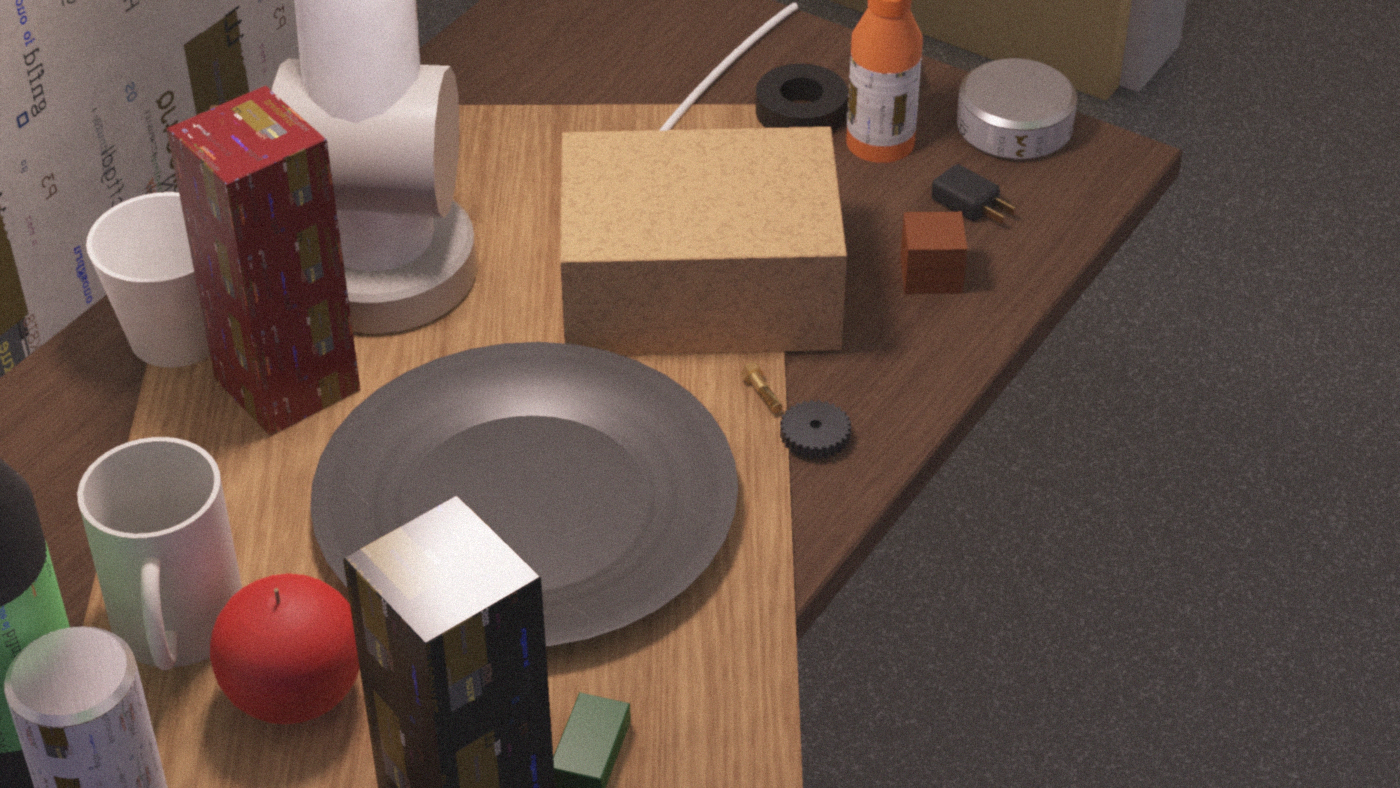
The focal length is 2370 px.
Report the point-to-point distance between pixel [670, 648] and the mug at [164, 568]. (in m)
Around 0.29m

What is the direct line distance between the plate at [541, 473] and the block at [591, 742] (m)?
Around 0.23m

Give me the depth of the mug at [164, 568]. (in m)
Around 1.31m

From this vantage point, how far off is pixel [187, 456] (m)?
Around 1.35m

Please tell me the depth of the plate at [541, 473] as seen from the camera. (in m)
Around 1.48m

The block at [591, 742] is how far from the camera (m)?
Around 1.31m

